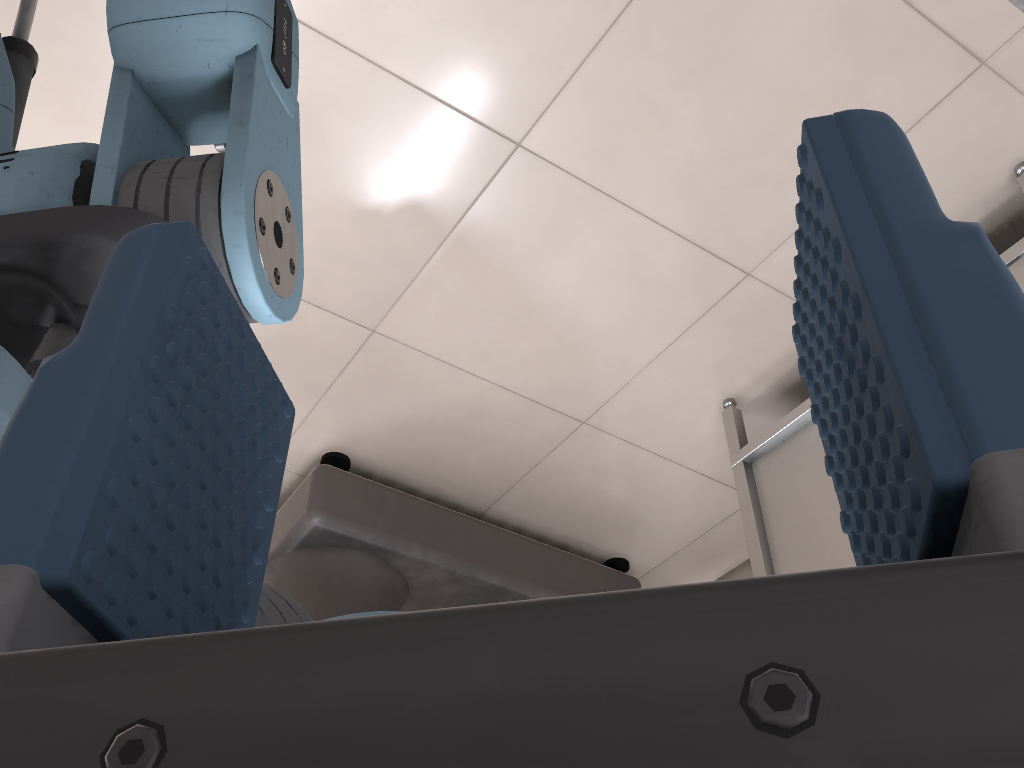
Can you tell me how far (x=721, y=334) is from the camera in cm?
226.6

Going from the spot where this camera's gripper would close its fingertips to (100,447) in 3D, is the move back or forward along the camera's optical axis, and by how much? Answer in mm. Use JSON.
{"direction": "back", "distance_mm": 33}

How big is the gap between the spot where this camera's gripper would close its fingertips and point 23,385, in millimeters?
460

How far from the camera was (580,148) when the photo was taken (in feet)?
6.191

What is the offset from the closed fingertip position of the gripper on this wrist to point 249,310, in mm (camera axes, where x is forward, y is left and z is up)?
(661, 213, 46)

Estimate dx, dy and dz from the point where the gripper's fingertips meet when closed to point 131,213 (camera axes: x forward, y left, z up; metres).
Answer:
(0.565, 0.271, 0.108)

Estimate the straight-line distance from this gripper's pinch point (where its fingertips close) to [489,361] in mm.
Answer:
2200

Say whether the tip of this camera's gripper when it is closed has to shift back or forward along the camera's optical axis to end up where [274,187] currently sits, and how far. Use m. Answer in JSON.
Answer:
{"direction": "forward", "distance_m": 0.697}

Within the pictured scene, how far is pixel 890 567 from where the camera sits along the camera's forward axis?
6.5 centimetres

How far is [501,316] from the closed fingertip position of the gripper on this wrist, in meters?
2.094

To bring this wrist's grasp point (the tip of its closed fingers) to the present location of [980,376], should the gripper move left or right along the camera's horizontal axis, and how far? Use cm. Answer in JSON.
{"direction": "right", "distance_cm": 3.9}

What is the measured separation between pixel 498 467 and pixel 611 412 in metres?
0.367

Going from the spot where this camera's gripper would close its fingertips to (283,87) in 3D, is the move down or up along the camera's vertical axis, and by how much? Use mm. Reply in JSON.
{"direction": "up", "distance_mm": 251}

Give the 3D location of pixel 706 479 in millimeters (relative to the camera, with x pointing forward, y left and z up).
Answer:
(2683, -534, -262)

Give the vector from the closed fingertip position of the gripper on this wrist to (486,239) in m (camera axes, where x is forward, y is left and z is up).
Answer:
(1.923, 0.054, 0.290)

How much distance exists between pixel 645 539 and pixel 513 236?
1.217 meters

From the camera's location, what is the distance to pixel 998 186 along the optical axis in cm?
195.8

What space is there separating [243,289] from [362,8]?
3.508 feet

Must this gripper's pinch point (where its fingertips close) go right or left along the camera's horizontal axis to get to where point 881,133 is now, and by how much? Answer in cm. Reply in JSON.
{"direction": "right", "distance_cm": 4.0}

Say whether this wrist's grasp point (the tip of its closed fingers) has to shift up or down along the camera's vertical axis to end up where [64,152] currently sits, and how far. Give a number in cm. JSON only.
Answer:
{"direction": "up", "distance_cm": 17.7}
